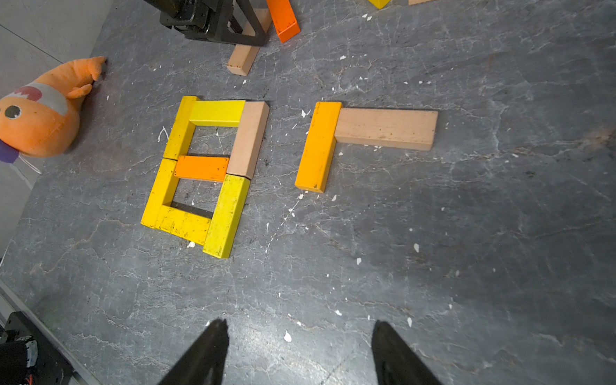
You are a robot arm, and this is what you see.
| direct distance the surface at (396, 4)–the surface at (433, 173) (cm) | 19.4 |
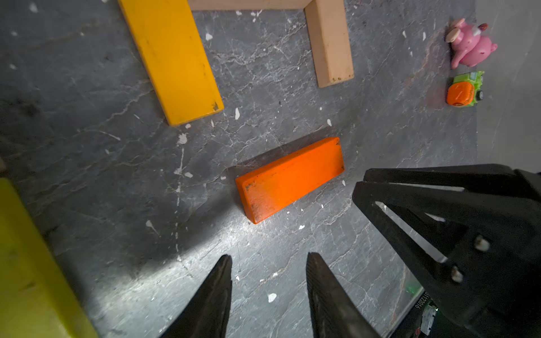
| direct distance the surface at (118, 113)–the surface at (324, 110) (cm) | 13.9 |
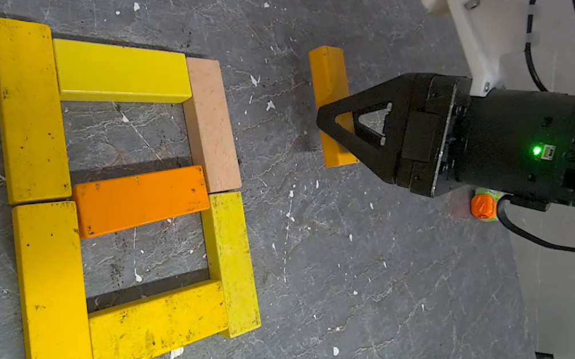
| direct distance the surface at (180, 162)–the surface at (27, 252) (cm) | 11.5 |
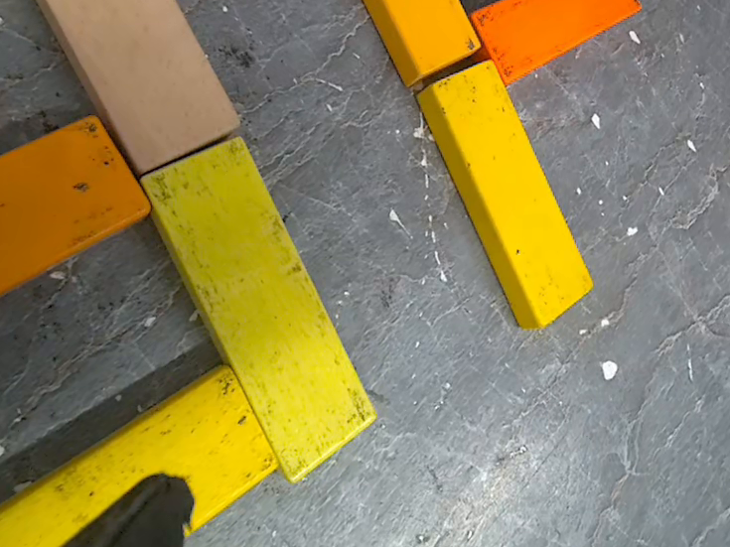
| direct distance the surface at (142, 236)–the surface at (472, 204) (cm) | 10.4 |
